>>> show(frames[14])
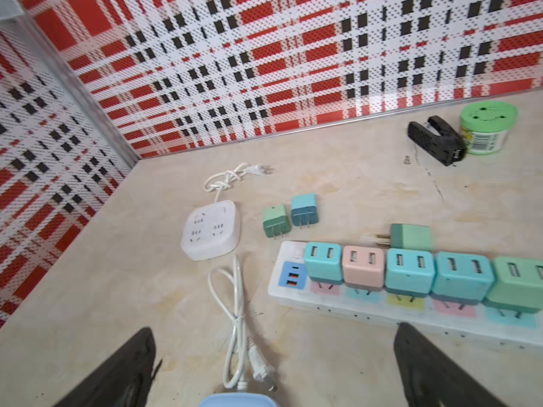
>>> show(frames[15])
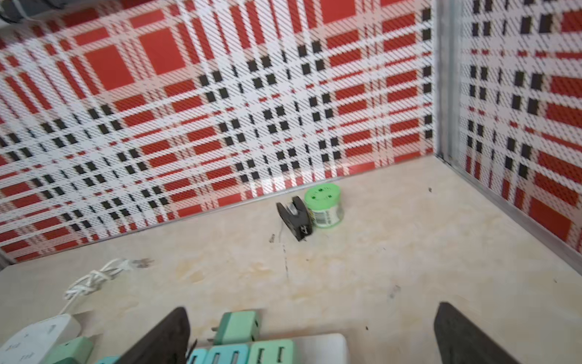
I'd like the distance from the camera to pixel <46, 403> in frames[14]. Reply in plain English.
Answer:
Roughly 33.3 cm.
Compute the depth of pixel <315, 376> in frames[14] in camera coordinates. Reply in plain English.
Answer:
26.0 cm from the camera.
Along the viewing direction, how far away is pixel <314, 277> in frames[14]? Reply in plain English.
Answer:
Pixel <314, 277> in frames[14] sits about 29.0 cm away.
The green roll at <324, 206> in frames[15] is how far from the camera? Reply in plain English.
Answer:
Looks like 42.8 cm.
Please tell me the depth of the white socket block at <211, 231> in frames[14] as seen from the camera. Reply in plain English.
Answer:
Somewhere near 41.4 cm.
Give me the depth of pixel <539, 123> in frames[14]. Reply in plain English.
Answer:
Roughly 39.1 cm from the viewpoint.
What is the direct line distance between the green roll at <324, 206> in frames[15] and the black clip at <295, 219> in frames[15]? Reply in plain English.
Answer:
It comes to 5.9 cm.
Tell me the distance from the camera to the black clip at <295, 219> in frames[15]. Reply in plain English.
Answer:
Around 45.2 cm.
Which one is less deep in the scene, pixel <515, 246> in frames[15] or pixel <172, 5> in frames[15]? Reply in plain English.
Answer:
Pixel <515, 246> in frames[15] is nearer.
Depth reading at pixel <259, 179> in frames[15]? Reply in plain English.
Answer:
66.7 cm from the camera.
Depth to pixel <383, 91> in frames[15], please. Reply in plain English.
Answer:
That's 54.7 cm.
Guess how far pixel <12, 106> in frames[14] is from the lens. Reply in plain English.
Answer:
Close to 54.8 cm.
